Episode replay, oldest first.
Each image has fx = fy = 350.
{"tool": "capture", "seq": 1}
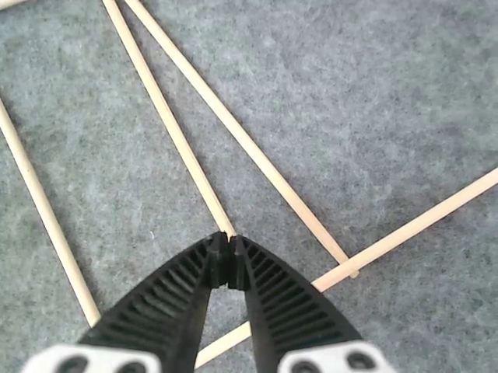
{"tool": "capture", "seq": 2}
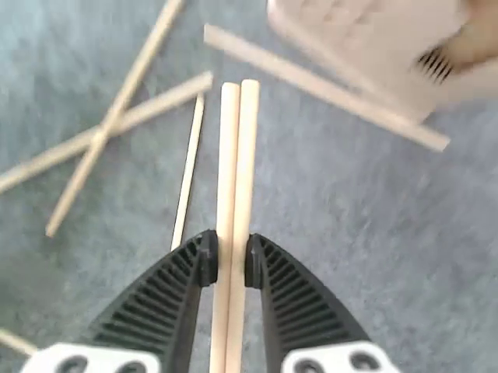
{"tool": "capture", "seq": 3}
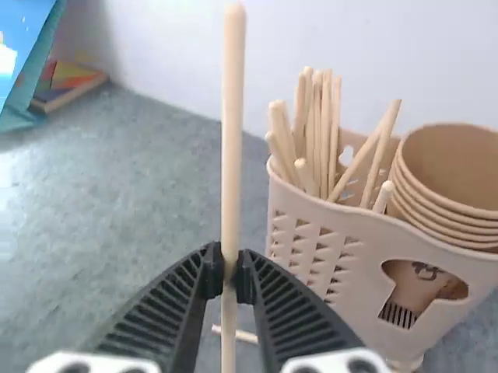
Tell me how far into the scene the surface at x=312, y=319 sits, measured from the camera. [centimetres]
9.0 centimetres
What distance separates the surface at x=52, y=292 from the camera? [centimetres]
31.5 centimetres
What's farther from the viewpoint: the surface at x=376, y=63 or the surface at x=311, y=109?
the surface at x=376, y=63
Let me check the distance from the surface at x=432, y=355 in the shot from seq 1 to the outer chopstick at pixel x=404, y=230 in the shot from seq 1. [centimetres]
5.3 centimetres
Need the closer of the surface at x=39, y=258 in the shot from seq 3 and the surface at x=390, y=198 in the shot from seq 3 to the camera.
the surface at x=390, y=198 in the shot from seq 3
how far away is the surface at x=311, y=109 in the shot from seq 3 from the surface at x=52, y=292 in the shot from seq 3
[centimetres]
27.7 centimetres
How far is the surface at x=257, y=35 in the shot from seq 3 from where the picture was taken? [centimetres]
39.9 centimetres
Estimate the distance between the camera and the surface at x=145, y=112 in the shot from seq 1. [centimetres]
17.3 centimetres
